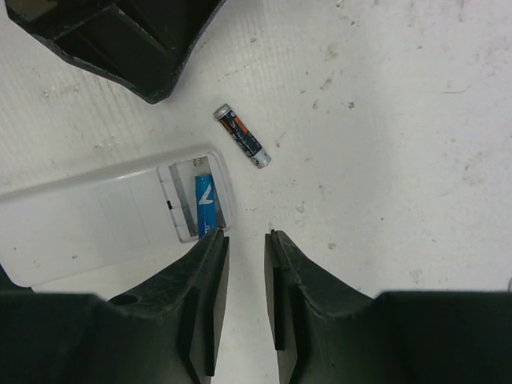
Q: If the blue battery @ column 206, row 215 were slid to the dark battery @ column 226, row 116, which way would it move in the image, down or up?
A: Up.
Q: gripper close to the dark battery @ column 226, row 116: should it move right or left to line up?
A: Left.
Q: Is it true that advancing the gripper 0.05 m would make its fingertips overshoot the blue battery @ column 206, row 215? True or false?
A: True.
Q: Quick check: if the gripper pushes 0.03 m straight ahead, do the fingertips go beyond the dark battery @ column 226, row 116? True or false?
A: False.
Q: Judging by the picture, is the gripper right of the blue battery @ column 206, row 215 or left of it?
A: Right.
